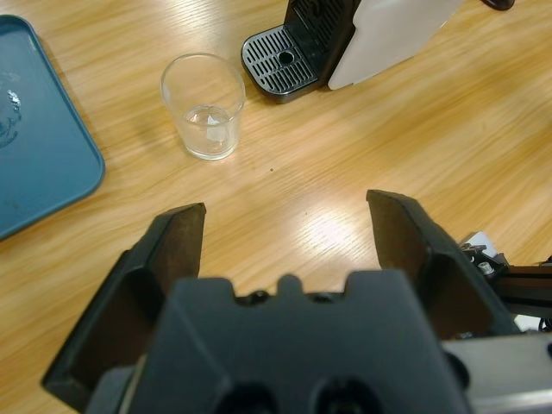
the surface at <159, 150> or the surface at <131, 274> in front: The surface at <131, 274>.
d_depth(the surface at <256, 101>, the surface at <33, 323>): 84 millimeters.
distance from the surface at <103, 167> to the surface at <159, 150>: 59 millimeters.
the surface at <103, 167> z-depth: 267 millimeters.
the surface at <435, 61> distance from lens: 397 millimeters.
